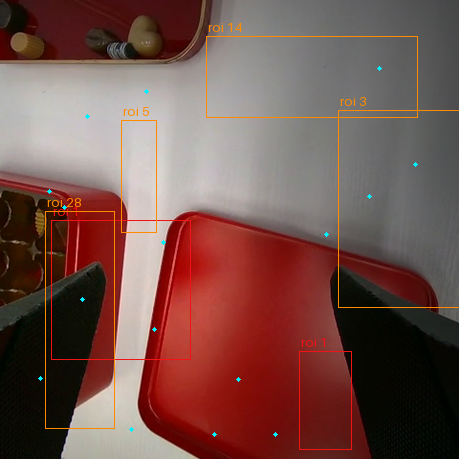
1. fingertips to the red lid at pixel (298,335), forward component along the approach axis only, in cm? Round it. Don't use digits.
three centimetres
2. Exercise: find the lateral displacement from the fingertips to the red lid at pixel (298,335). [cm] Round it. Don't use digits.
right: five centimetres
